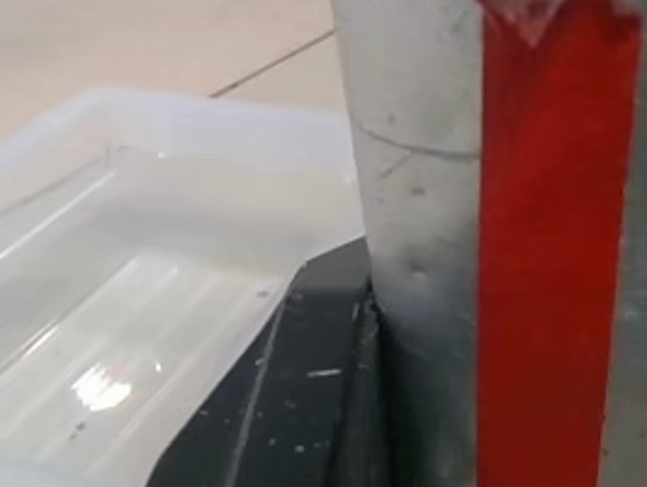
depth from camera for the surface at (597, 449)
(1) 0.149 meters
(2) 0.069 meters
2
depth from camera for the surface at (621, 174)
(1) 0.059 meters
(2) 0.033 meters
1
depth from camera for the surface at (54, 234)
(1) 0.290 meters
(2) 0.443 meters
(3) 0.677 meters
1
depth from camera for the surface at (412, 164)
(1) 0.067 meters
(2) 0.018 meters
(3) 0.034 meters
1
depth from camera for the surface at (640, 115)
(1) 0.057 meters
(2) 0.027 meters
1
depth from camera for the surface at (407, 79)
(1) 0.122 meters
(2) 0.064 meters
2
